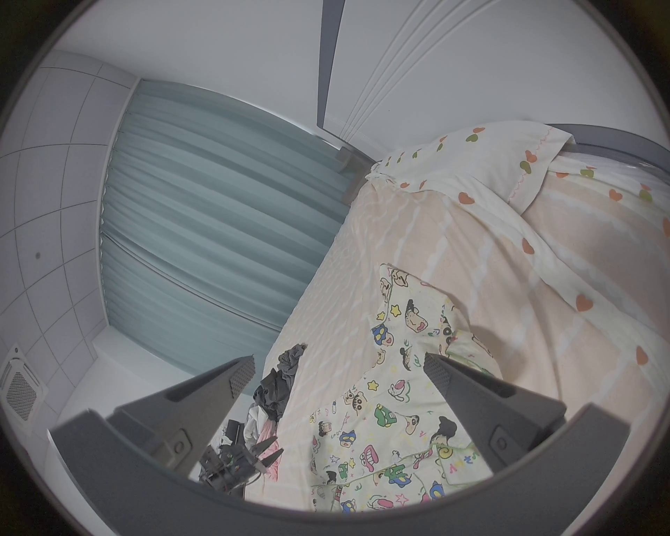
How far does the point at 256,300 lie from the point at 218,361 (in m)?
1.18

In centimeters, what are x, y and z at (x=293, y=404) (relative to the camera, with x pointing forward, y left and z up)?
(63.8, 17.3, -57.5)

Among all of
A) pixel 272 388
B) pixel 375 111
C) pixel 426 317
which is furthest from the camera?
pixel 272 388

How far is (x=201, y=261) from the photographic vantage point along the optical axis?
4.668 ft

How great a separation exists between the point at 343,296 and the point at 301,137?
125.8cm

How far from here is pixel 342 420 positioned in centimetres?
35.2

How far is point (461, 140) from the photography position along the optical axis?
242 millimetres

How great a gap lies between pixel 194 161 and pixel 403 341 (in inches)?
70.95

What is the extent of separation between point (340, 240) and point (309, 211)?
523mm

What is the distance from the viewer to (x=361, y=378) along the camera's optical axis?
361 millimetres

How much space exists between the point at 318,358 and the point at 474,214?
2.140ft

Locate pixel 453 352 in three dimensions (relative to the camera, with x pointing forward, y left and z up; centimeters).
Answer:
(16.8, -13.4, -9.4)

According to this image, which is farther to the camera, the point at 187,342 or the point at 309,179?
the point at 187,342

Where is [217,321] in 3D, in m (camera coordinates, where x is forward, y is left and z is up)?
(1.685, 1.248, -0.575)

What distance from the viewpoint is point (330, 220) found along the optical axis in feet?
4.80

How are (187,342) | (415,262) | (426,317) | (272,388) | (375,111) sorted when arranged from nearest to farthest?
1. (426,317)
2. (415,262)
3. (375,111)
4. (272,388)
5. (187,342)

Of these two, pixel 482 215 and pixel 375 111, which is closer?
pixel 482 215

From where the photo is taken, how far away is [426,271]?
0.26 meters

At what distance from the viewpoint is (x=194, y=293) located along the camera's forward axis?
1.52m

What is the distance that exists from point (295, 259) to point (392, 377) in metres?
1.36

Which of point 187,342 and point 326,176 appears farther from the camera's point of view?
point 187,342

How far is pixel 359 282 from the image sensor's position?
577 mm

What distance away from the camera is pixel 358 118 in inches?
23.21
